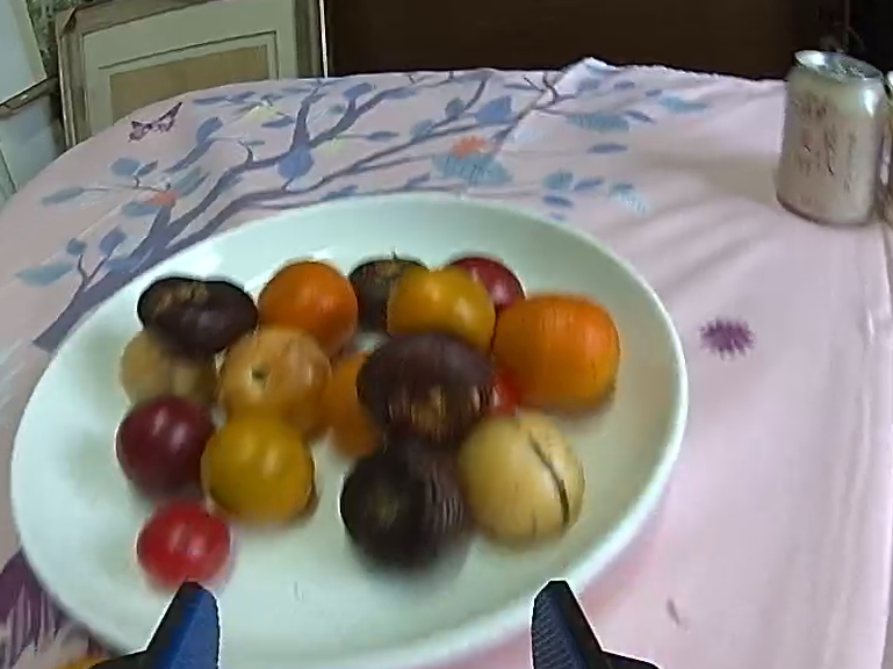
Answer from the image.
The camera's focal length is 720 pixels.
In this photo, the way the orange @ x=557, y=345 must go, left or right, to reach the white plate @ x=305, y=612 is left.
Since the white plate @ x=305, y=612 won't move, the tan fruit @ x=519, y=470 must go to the left in the image to meet it.
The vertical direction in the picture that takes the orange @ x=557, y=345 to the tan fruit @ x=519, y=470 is down.
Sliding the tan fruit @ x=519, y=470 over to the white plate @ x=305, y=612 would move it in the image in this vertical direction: down.
